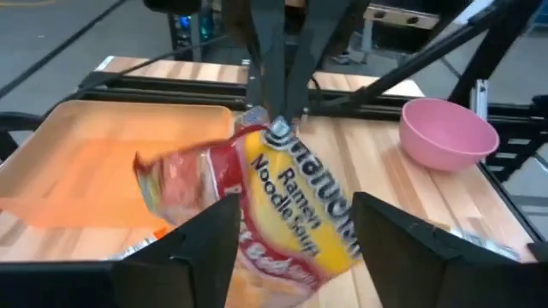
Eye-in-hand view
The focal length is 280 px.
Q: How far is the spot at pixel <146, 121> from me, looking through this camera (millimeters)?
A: About 471 millimeters.
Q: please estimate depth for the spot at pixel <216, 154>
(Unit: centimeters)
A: About 13.6 centimeters.
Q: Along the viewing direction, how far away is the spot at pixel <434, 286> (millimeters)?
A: About 61 millimeters.
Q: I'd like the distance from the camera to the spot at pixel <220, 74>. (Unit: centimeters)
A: About 64.4 centimeters.
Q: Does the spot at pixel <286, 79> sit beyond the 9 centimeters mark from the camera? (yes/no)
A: Yes.
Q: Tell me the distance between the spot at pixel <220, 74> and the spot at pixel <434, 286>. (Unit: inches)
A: About 25.4 inches.
